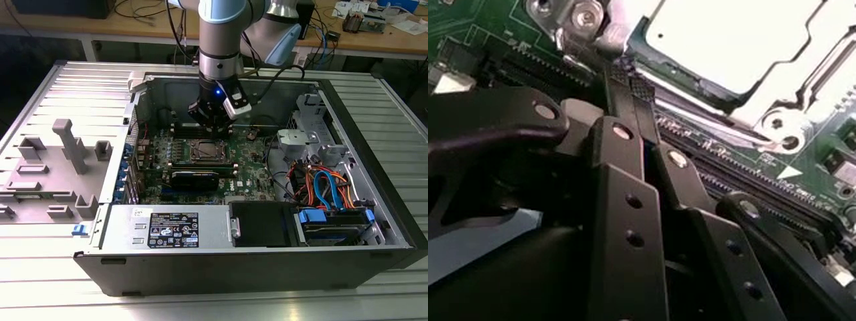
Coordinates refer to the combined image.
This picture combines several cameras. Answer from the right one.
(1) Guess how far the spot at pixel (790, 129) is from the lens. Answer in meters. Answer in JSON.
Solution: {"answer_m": 0.171}
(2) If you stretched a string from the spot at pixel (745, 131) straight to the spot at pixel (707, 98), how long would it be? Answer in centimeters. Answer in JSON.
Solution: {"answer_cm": 1.8}
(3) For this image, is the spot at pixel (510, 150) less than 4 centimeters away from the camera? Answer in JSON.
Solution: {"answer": false}
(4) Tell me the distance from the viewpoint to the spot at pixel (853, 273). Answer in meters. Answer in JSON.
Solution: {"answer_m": 0.214}
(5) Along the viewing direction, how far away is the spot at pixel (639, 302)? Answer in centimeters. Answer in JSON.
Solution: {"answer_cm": 7.4}
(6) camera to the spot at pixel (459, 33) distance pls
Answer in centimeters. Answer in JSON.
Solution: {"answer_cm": 14.8}
